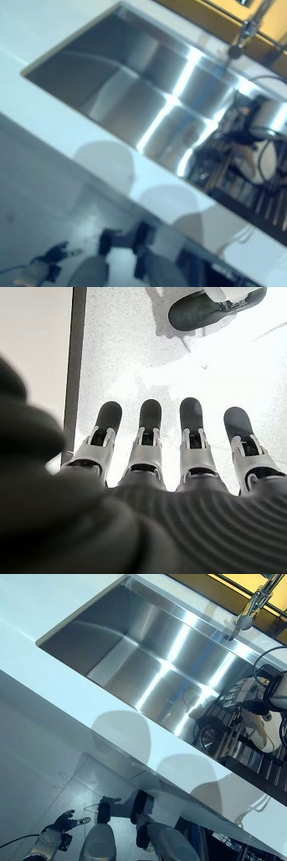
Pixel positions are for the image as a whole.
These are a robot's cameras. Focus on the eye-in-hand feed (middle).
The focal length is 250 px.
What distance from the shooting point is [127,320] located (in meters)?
0.476

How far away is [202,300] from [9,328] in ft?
1.033

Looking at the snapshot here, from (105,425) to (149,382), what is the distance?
15.45 inches

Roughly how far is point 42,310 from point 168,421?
0.999 feet

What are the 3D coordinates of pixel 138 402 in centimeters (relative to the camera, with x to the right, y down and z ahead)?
(-1.0, -5.9, 52.0)

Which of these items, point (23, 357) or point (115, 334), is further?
point (115, 334)

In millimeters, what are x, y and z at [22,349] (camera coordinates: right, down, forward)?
(-170, -116, 350)

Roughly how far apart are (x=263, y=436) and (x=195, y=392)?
16.3 cm

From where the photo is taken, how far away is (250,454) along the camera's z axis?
0.096 m

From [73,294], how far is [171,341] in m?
0.198

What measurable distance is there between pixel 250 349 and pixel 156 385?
193 mm

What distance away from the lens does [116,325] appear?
0.481 meters

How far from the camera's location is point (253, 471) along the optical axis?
0.291 ft

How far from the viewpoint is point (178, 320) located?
1.482 feet

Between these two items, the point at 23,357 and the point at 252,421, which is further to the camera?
the point at 252,421

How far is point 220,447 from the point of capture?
1.710ft

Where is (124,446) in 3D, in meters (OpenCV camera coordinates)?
(-0.042, 0.034, 0.555)

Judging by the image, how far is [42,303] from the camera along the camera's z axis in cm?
36.1

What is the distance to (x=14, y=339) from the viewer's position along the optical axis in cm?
33.2

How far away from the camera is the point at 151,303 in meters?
0.460
